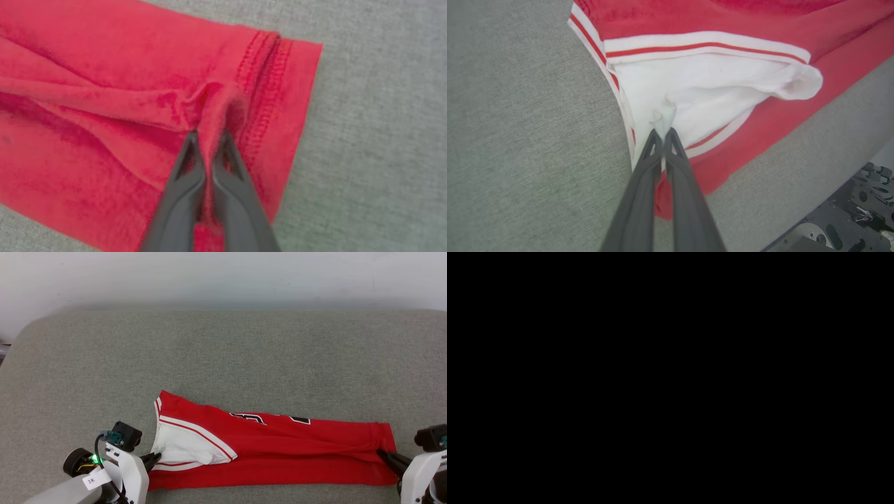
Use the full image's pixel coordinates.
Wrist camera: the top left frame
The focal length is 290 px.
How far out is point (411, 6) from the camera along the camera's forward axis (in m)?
0.144

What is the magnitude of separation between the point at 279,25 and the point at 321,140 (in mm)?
59

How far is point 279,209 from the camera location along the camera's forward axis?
4.95 inches

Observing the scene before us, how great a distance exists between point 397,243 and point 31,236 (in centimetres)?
16.4

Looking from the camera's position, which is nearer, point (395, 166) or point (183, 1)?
point (395, 166)

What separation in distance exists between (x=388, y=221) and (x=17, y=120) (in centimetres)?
17.8

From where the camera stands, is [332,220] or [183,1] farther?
[183,1]

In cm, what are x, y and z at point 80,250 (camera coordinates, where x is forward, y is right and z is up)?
(12.9, -6.6, -5.8)

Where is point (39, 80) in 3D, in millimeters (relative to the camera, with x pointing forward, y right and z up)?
(134, -90, 23)

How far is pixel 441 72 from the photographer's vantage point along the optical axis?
13.5cm

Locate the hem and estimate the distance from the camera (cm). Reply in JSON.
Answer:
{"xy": [278, 88], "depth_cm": 11.7}

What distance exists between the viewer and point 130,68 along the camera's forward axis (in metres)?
0.135

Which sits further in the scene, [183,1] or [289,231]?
[183,1]

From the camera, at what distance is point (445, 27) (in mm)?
141

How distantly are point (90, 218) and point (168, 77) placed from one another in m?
0.075

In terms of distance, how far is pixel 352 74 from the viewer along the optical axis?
5.37 inches

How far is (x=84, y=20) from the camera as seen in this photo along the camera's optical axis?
0.459 feet

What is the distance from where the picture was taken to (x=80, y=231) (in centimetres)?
13.1

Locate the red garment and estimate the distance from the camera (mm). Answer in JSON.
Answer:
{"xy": [66, 88], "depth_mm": 130}
